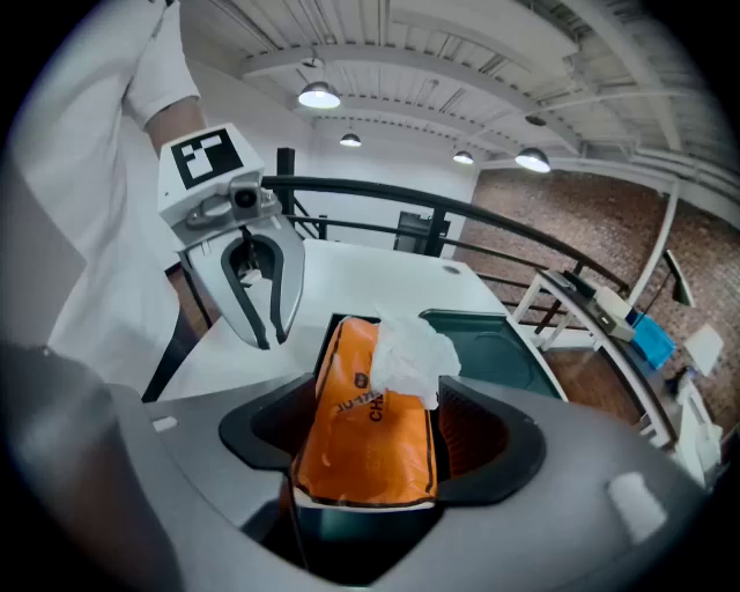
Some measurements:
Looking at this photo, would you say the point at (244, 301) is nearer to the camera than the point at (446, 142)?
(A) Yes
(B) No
A
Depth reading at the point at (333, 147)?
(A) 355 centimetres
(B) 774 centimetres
A
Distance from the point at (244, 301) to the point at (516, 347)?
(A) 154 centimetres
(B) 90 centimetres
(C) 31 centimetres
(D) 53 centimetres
C
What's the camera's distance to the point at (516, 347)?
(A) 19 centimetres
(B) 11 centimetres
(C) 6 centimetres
A
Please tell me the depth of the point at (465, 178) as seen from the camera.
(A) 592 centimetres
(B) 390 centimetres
B
